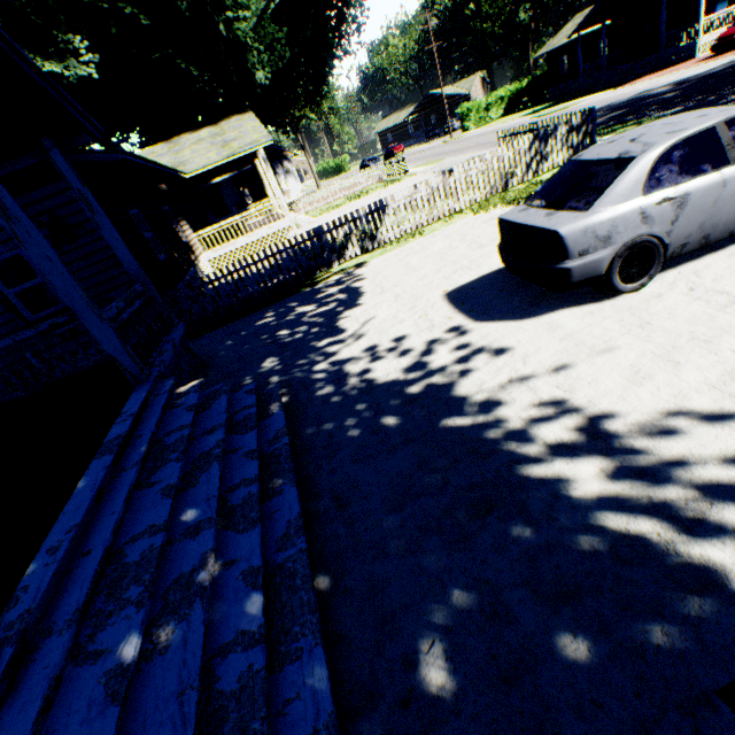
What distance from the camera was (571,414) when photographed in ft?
11.3

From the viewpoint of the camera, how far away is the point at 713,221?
4.43m

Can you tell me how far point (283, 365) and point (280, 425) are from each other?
2.13 metres

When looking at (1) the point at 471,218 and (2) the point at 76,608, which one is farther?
(1) the point at 471,218

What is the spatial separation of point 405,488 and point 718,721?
2.18 meters

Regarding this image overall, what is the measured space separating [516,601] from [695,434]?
76.6 inches

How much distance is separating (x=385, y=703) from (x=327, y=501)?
166 centimetres

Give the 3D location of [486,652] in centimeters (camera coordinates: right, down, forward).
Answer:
(71, 170, 219)

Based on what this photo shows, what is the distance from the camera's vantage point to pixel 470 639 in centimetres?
227

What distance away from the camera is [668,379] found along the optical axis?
3.40 metres

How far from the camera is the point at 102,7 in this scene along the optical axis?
19.4 m

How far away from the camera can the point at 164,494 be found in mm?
3285

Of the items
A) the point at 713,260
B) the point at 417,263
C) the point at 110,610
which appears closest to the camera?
the point at 110,610

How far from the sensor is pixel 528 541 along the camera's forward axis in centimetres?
263

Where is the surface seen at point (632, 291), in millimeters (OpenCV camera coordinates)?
(3393, -979, 4711)

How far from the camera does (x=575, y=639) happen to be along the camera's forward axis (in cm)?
210

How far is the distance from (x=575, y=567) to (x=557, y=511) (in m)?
0.42

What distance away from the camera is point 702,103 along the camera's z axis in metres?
12.6

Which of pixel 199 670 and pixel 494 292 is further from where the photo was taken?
pixel 494 292

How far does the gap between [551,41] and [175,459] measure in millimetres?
56649

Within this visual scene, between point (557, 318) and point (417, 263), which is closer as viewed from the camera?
point (557, 318)

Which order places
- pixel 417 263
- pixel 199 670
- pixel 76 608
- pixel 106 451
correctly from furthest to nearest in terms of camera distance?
1. pixel 417 263
2. pixel 106 451
3. pixel 76 608
4. pixel 199 670

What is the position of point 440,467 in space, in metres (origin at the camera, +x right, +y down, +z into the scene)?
(0.69, 0.95, 3.46)
